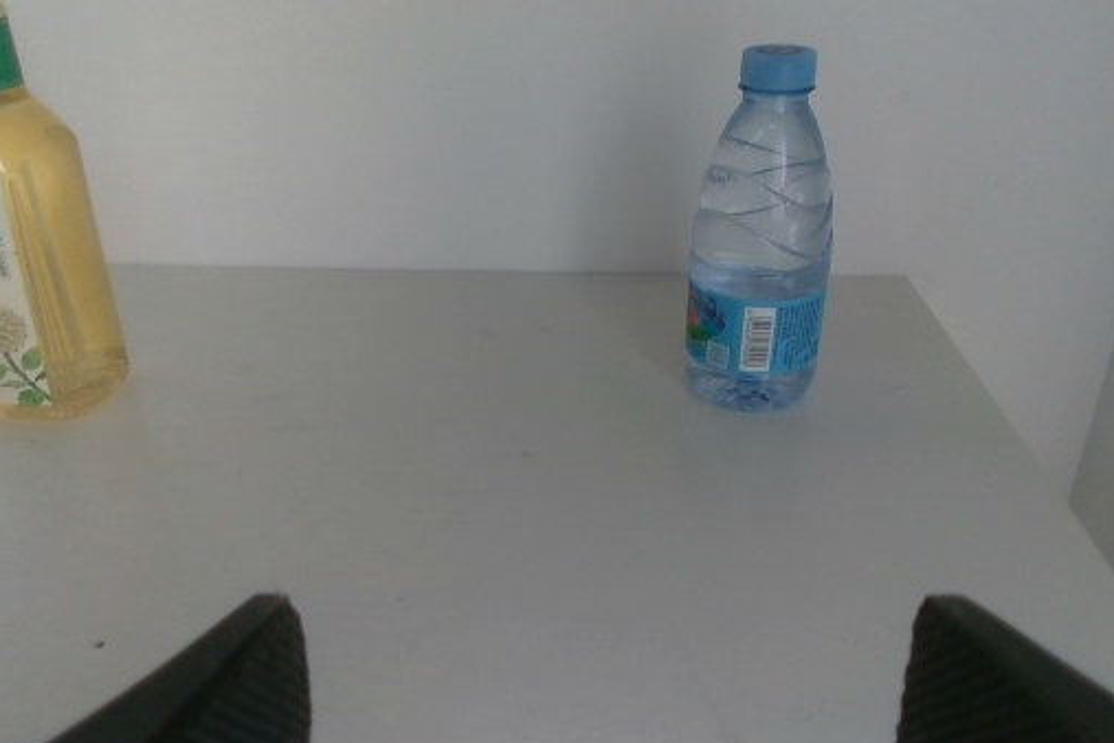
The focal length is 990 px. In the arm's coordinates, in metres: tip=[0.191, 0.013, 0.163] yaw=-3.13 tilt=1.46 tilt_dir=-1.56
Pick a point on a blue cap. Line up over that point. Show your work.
Blue cap: at (781, 64)
Spot straight below the gripper: below the image
Gap right in the image: about 0.086 m
Gap up in the image: about 0.342 m
Image right, in the arm's axes = (cos(yaw), sin(yaw)) = (cos(-3.13), sin(-3.13)) = (-1.000, -0.012)
Image up, in the arm's axes = (-sin(yaw), cos(yaw)) = (0.012, -1.000)
Move = gap right * image right + gap up * image up = 0.086 * (-1.000, -0.012) + 0.342 * (0.012, -1.000) = (-0.082, -0.343) m
Target = tip + move = (0.191, 0.013) + (-0.082, -0.343) = (0.109, -0.330) m
Length of the move = sqrt((-0.082)^2 + (-0.343)^2) = 0.353 m
Already lined up (within 0.02 m)? 0.353 >= 0.02, so no
